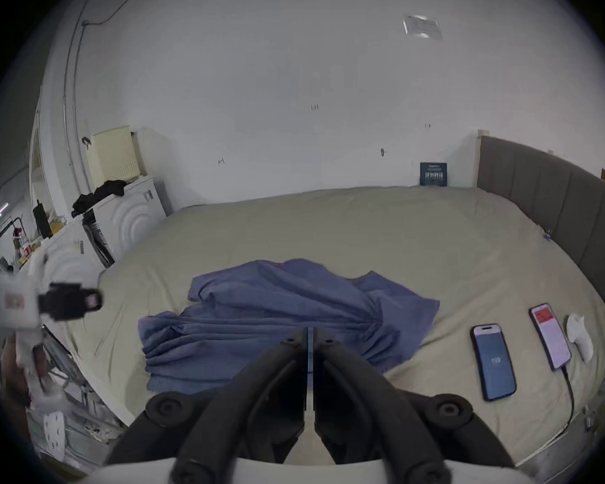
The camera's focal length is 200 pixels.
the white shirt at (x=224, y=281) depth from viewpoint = no white shirt in view
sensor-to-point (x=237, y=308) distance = 39.9 cm
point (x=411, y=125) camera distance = 83.1 cm
